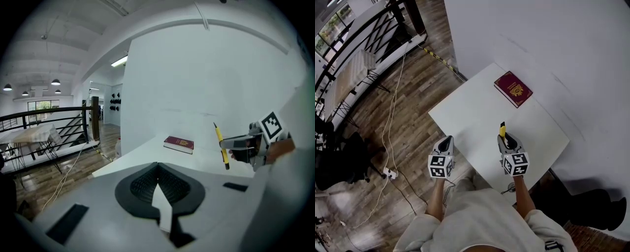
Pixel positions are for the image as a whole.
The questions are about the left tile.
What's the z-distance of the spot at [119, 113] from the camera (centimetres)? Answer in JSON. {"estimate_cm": 395.2}
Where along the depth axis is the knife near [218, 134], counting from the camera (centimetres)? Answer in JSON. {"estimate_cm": 19.8}
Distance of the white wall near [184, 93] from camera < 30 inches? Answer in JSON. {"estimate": true}
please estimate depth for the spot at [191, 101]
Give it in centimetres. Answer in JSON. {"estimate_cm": 58.0}
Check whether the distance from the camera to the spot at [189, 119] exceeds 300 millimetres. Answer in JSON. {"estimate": true}
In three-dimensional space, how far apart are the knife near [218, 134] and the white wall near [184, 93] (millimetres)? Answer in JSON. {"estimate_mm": 499}
